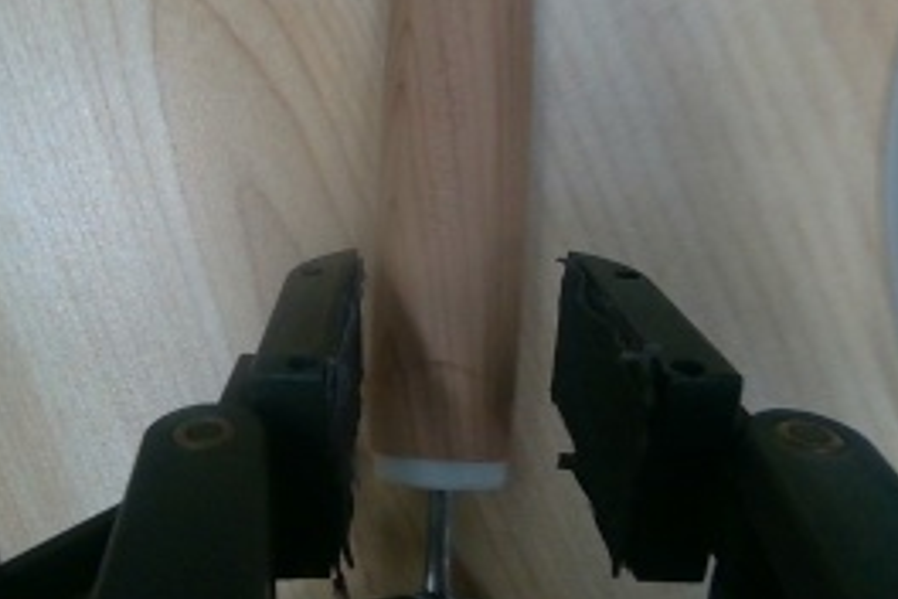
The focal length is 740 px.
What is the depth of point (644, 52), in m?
0.13
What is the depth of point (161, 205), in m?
0.13
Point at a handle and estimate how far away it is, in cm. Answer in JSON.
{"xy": [460, 45], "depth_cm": 11.1}
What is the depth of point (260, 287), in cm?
12.9
